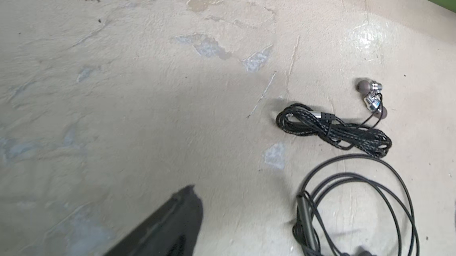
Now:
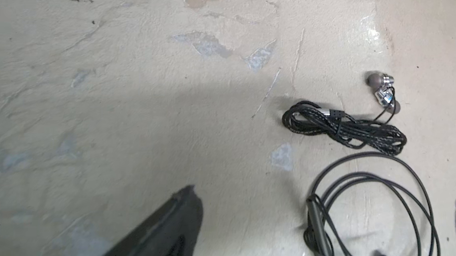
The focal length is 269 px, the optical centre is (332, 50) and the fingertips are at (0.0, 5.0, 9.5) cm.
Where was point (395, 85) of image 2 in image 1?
[383, 92]
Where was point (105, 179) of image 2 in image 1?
[107, 171]
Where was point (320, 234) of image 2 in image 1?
[308, 229]
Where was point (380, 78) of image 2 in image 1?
[370, 84]
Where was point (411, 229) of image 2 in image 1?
[393, 228]
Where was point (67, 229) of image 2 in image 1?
[69, 216]
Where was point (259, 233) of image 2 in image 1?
[250, 227]
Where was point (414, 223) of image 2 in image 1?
[396, 222]
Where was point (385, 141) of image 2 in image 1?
[372, 144]
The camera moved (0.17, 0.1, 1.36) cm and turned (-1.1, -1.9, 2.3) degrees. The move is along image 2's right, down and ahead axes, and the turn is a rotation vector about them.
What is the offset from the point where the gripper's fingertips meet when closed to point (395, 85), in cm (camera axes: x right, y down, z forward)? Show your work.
Match in image 1: (383, 92)
Lens distortion: small
Without the rotation = (383, 92) rotated by (1.1, 1.9, -2.3) degrees = (394, 85)
Disparity in x = 394 − 395 = -1 px, too small to triangulate
Depth by eye ≈ 23.6 cm
Right of the camera ≈ 5.6 cm
Down from the camera ≈ 2.9 cm
Offset = (right, down, depth) − fingertips = (5.6, 2.9, 23.6) − (0.0, 5.0, 9.5) = (5.6, -2.1, 14.1) cm
Between the fingers? no
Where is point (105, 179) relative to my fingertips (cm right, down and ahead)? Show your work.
Match in image 1: (107, 171)
Lens distortion: small
Without the rotation = (107, 171) rotated by (1.1, 1.9, -2.3) degrees = (128, 170)
Disparity in x = 128 − 105 = 23 px
Pixels from centre = 128 − 332 = -204 px
Depth = (focal length × move right − pixels from centre × move ahead) / disparity = (269 × 0.17 − (-204) × 1.36) / 23 = (45.73 − (-277.44)) / 23 = 323.17 / 23 = 14.1 cm
Right of the camera ≈ -11.9 cm
Down from the camera ≈ 6.4 cm
Offset = (right, down, depth) − fingertips = (-11.9, 6.4, 14.1) − (0.0, 5.0, 9.5) = (-11.9, 1.4, 4.6) cm
Between the fingers? no
